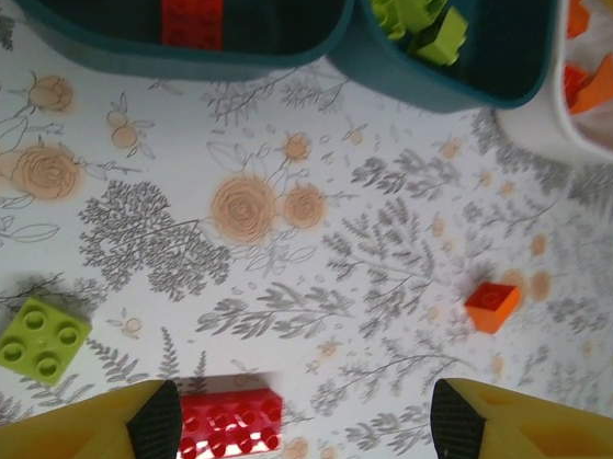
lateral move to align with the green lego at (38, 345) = 12.1 centimeters to the left
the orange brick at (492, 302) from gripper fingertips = 28.4 centimeters
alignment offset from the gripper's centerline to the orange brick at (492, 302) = 15.1 centimeters to the right and 11.6 centimeters down
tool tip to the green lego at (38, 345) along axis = 8.5 centimeters
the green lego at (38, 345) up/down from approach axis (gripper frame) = 5.6 centimeters down
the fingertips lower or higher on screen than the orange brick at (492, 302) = lower
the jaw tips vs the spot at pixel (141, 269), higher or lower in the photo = lower
